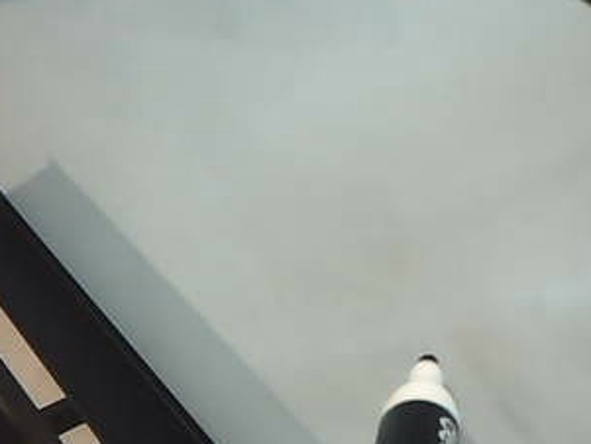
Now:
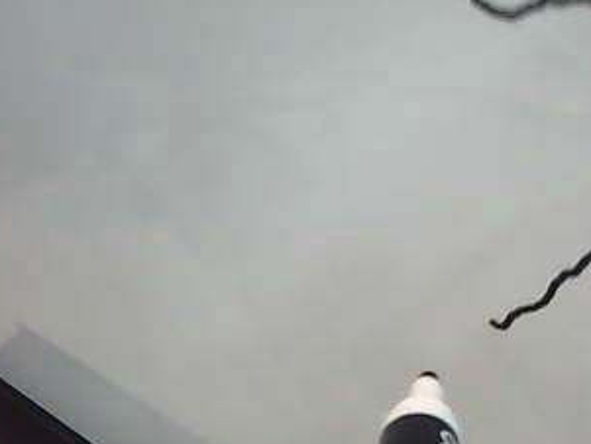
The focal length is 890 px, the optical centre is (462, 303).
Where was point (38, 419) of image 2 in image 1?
[50, 265]
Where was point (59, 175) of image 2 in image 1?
[80, 29]
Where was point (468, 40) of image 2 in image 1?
[542, 19]
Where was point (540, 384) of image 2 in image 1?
[553, 432]
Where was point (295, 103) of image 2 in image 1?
[327, 31]
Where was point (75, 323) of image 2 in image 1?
[88, 185]
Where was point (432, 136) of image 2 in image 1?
[479, 121]
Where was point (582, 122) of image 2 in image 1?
out of view
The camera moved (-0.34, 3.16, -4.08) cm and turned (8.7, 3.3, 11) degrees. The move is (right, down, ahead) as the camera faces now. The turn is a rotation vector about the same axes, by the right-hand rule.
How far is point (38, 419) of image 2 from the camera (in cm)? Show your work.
Match in image 1: (50, 265)
Lens distortion: small
Without the rotation = (50, 265) rotated by (-8.7, -3.3, -11) degrees = (-6, 489)
Parallax in y = 489 - 419 = 70 px
Pixels from centre = 489 - 303 = 186 px
Depth = (focal length × move down - pixels from centre × move ahead) / parallax = (890 × 3.16 - 186 × (-4.08)) / 70 = (2812.4 - (-758.88)) / 70 = 3571.28 / 70 = 51.0 cm
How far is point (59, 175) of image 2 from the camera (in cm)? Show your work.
Match in image 1: (80, 29)
Lens distortion: small
Without the rotation = (80, 29) rotated by (-8.7, -3.3, -11) degrees = (-3, 247)
Parallax in y = 247 - 175 = 72 px
Pixels from centre = 247 - 303 = -56 px
Depth = (focal length × move down - pixels from centre × move ahead) / parallax = (890 × 3.16 - (-56) × (-4.08)) / 72 = (2812.4 - 228.48) / 72 = 2583.92 / 72 = 35.9 cm
